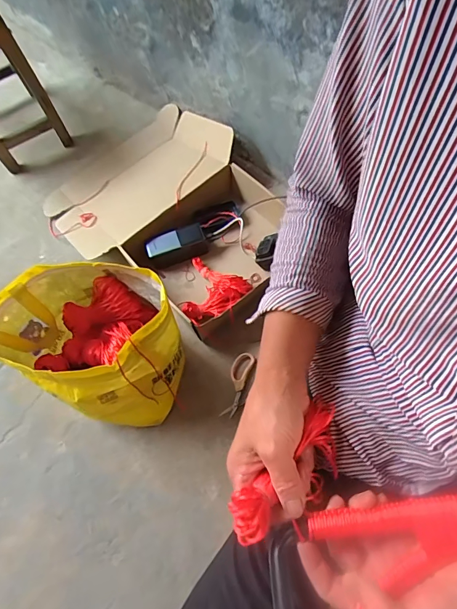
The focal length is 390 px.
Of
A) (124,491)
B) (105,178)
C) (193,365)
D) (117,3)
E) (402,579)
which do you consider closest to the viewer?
(402,579)

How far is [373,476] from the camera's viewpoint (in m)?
0.335

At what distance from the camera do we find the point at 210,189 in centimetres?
90.4

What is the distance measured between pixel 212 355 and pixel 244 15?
58.2 centimetres

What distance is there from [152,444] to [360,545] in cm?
49.5

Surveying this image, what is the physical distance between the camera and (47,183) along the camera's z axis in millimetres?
1065

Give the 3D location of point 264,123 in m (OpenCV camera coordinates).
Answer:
(0.080, -0.359, 0.856)

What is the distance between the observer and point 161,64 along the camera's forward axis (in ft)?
3.115

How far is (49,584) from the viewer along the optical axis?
0.637 m

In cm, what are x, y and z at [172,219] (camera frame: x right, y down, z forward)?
(-11.7, -17.4, 89.5)

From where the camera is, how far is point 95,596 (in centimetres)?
62.0

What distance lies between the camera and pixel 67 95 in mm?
1184

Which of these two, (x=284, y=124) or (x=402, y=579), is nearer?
(x=402, y=579)

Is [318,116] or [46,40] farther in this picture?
[46,40]

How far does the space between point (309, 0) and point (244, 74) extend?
0.205 m

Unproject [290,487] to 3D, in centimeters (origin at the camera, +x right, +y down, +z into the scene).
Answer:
(5.1, 15.0, 29.3)

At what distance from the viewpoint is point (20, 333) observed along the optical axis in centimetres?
68.8

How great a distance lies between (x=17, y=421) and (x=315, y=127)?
2.522ft

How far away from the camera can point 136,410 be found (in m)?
0.690

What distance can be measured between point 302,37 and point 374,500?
68.4cm

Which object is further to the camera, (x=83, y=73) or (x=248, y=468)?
(x=83, y=73)

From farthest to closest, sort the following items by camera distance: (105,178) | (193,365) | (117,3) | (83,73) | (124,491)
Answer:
(83,73) → (105,178) → (117,3) → (193,365) → (124,491)

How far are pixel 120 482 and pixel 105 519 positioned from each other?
6.6 centimetres
